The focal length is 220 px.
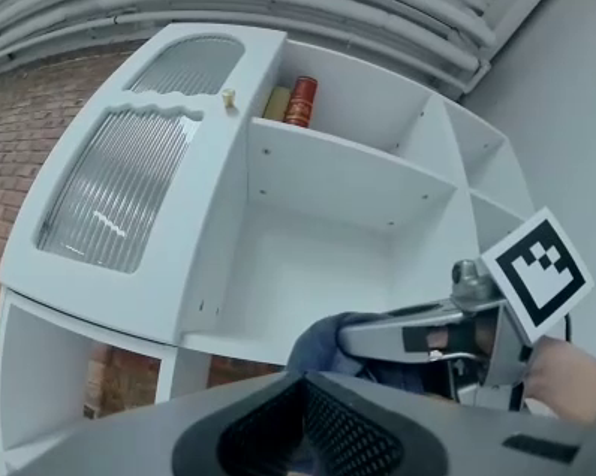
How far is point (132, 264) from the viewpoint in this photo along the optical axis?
0.22 m

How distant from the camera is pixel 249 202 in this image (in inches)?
21.62

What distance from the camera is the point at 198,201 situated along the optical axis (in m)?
0.25

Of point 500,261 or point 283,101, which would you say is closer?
point 500,261

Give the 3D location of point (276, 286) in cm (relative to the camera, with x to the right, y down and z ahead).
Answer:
(-4.9, 10.8, 49.1)

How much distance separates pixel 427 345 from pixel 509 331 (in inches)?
2.19

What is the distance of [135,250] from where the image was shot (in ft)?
0.74

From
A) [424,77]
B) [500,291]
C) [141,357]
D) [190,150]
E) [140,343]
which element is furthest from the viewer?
[424,77]

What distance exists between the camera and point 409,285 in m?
0.46

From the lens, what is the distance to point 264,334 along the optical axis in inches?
17.67

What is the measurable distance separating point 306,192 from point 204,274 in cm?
28.9

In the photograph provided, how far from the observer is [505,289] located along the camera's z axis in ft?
0.34

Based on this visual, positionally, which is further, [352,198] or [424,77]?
[424,77]

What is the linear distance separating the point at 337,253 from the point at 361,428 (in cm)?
49.3

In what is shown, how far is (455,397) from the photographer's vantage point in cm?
12.4

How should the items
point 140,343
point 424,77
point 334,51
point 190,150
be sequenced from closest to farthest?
point 140,343, point 190,150, point 334,51, point 424,77

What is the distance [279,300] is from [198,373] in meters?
0.23

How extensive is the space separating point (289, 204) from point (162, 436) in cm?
50.7

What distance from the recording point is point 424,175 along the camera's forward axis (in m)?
0.37

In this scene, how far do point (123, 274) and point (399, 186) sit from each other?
45.1cm

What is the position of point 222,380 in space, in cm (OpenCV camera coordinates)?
(-17.6, 32.4, 44.5)

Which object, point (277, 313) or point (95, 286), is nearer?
point (95, 286)

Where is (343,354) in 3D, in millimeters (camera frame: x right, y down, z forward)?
(39, 99, 176)
